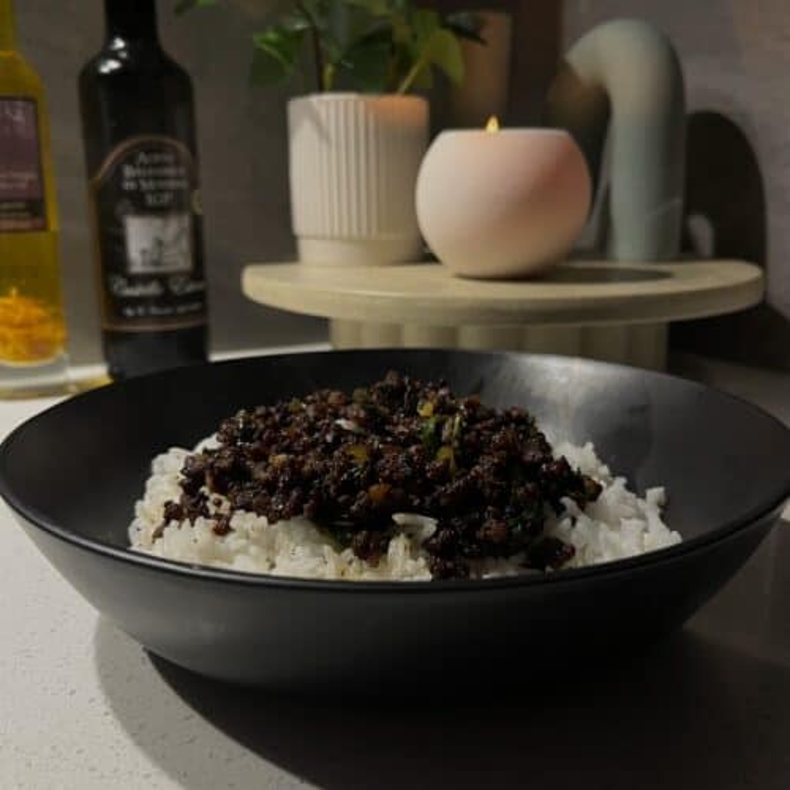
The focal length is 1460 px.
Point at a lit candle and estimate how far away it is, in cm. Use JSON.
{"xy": [503, 199], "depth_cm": 75.2}
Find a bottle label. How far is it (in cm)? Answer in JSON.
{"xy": [149, 236], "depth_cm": 79.3}
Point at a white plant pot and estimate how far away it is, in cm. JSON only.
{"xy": [356, 176], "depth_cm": 82.9}
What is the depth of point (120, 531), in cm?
58.1
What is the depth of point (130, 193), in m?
0.786
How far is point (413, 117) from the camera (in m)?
0.839
